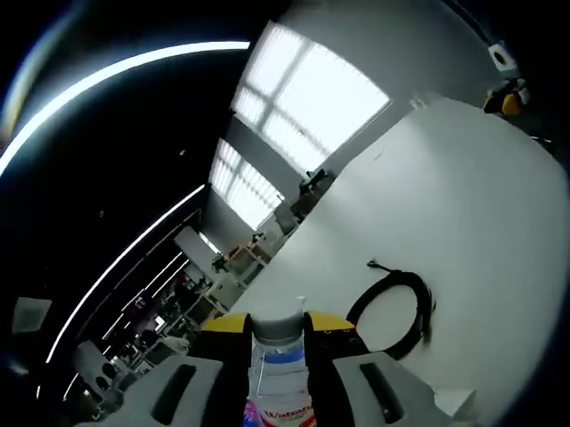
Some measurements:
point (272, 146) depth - 3.12 m
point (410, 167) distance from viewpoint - 0.46 m
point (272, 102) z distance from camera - 2.52 m
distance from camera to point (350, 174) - 1.24 m
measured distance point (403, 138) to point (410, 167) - 0.46 m
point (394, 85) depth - 1.31 m
